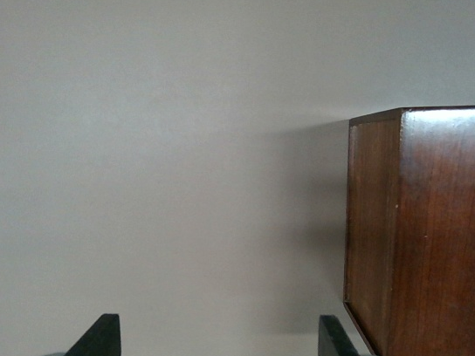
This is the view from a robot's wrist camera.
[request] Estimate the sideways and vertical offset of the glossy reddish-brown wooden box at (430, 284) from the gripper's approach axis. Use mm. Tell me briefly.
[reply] You'd move 243 millimetres right and 56 millimetres down.
